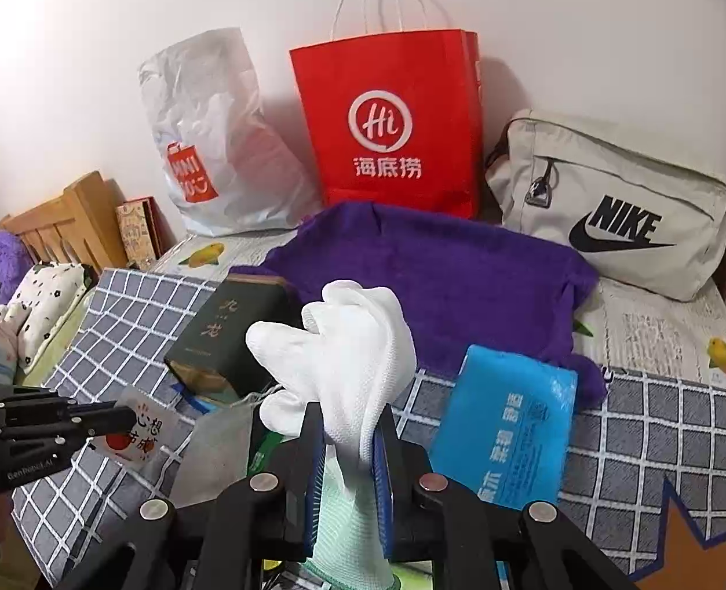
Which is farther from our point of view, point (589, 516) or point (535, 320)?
point (535, 320)

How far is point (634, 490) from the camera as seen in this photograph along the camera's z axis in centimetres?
18.4

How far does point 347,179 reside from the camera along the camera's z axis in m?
0.500

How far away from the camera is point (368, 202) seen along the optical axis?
0.495m

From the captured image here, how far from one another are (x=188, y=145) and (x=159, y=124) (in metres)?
0.064

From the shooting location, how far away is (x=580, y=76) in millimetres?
378

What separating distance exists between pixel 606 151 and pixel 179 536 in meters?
0.483

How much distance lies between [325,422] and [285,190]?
0.457 meters

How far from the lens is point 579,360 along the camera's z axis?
255 mm

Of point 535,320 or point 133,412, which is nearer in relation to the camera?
point 133,412

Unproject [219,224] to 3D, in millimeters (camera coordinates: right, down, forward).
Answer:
(-227, -116, 532)

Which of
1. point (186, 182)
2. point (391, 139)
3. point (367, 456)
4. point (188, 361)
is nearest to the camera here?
point (367, 456)

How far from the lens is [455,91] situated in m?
0.359

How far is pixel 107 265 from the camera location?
0.866 m

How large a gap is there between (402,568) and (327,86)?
1.649ft

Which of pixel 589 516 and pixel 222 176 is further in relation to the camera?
pixel 222 176

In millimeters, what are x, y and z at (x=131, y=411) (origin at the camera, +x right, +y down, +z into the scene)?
(-164, 80, 205)

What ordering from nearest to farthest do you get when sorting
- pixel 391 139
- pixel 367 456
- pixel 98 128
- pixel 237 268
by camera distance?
pixel 367 456 → pixel 237 268 → pixel 391 139 → pixel 98 128

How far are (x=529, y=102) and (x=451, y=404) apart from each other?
46.3cm

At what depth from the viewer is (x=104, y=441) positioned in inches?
7.54

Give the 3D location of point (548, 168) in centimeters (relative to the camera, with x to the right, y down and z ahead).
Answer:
(22.4, -15.5, 37.2)

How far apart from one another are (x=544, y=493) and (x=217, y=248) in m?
0.537

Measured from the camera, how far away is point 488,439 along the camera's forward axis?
19.2cm
